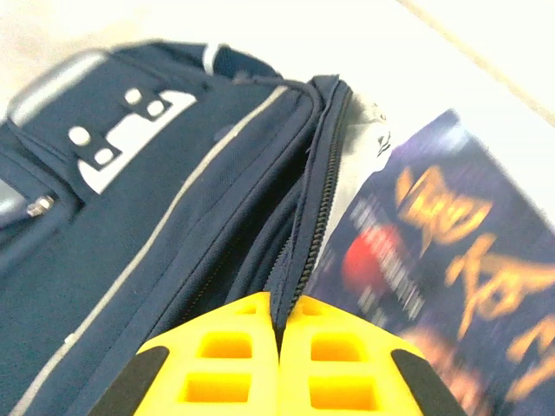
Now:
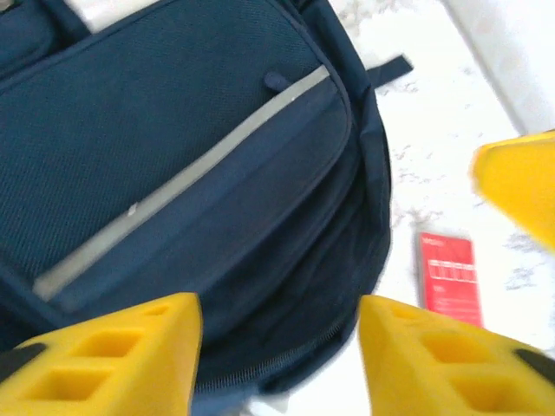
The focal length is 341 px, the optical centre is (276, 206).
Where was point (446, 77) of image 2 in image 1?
[478, 126]
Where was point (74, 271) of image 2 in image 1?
out of view
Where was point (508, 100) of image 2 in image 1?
out of view
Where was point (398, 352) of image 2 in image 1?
on the gripper
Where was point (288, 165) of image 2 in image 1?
hidden
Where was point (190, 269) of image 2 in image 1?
out of view
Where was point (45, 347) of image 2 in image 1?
on the gripper
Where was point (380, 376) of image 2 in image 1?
on the gripper
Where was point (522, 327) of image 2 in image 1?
out of view
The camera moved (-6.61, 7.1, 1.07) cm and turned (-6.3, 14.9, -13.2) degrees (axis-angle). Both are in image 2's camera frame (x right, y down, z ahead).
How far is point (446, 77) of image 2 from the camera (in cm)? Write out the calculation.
Same point in image 1: (478, 126)
Lens distortion: small
Without the rotation = (478, 126) rotated by (6.3, -14.9, 13.2) degrees = (391, 132)
Shift in x = 391 - 446 = -55 px
Pixels from centre = 391 - 276 = 115 px
Depth = (focal length × move right - pixels from centre × move ahead) / shift = (341 × (-6.61) - 115 × 1.07) / (-55) = (-2254.01 - 123.05) / (-55) = -2377.06 / (-55) = 43.2 cm
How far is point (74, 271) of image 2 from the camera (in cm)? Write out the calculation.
Same point in image 1: out of view, so can't triangulate
Estimated depth ≈ 17.4 cm
